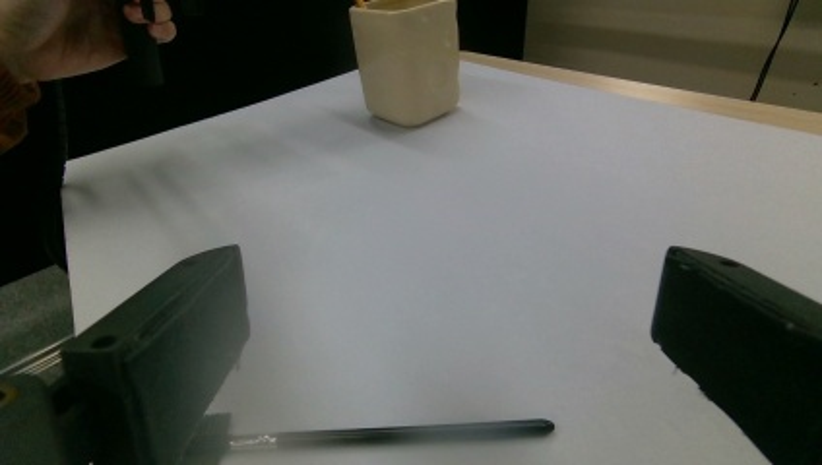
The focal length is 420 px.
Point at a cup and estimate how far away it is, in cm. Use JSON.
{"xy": [406, 33], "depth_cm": 36.8}
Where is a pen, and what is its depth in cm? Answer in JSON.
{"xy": [520, 429], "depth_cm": 17.1}
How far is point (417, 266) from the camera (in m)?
0.261
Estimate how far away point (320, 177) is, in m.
0.367
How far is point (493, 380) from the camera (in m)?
0.192
